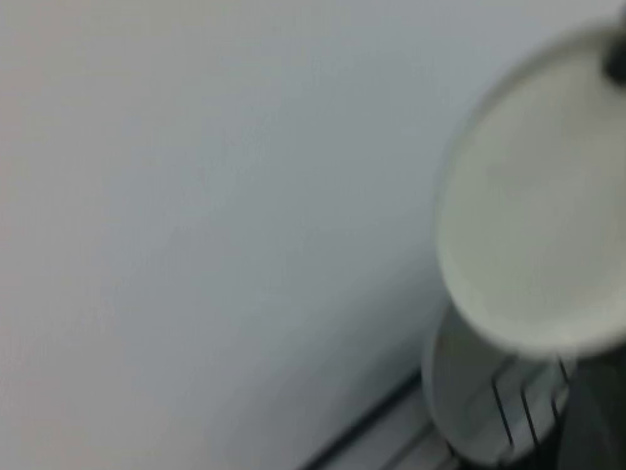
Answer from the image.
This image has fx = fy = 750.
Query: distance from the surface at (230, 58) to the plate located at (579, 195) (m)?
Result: Approximately 0.263 metres.
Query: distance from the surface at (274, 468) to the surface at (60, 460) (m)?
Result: Approximately 0.166 metres.
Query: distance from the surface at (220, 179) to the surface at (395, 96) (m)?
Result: Approximately 0.180 metres.
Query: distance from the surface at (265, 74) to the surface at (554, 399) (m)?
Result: Approximately 0.379 metres.
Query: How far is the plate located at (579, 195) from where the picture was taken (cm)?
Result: Approximately 43.2 centimetres.
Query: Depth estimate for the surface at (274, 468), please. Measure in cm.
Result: About 59.0 centimetres.
